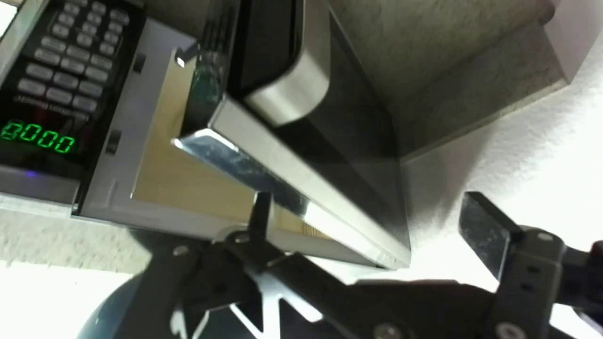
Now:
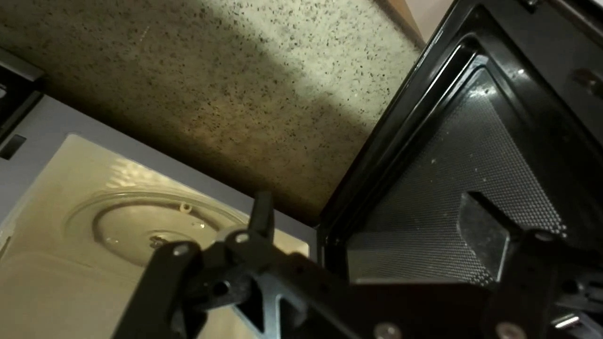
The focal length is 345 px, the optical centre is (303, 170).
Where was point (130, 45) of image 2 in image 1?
out of view
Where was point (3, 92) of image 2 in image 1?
[127, 20]
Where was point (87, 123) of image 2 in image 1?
[182, 39]
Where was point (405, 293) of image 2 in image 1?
on the gripper
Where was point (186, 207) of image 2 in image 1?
hidden
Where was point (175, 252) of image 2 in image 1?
on the gripper
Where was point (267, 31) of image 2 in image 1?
out of view
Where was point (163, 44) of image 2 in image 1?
out of view
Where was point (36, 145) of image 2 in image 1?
[154, 62]
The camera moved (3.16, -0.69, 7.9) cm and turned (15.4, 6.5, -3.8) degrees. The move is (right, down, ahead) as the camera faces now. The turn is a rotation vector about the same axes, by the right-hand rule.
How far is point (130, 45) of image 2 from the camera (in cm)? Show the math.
Same point in image 1: out of view, so can't triangulate
Depth by eye ~ 32.9 cm
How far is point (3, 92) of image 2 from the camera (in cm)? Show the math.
Same point in image 1: (127, 20)
Lens distortion: small
Without the rotation = (127, 20) rotated by (-15.4, -6.5, 3.8) degrees = (99, 103)
Disparity in x = 99 - 3 = 96 px
Pixels from centre = 99 - 303 = -204 px
Depth = (focal length * move right - pixels from centre * move ahead) / disparity = (345 * 3.16 - (-204) * 7.9) / 96 = (1090.2 - (-1611.6)) / 96 = 2701.8 / 96 = 28.1 cm
